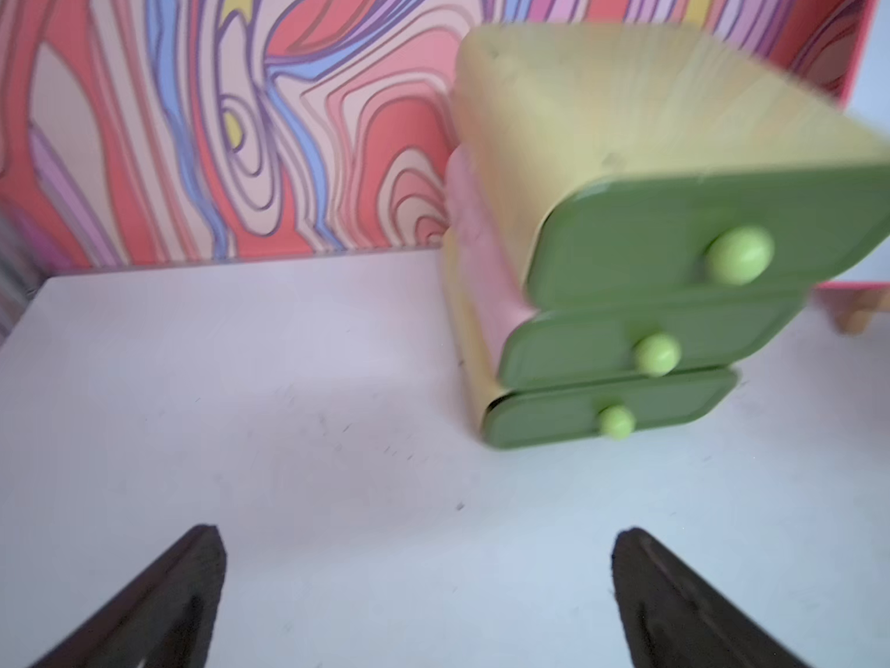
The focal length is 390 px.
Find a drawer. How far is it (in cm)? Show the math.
Location: (558, 413)
Endpoints: (482, 424), (731, 389)
Apparent size = sqrt((731 - 482)^2 + (424 - 389)^2) = 251 px
True size ≈ 19.6 cm
Distance from the camera = focal length * true size / apparent size = 390 * 19.6 / 251 = 30.5 cm
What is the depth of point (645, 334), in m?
0.243
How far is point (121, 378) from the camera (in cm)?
35.8
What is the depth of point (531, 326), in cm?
22.5
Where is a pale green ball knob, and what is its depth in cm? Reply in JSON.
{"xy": [741, 253], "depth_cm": 18.3}
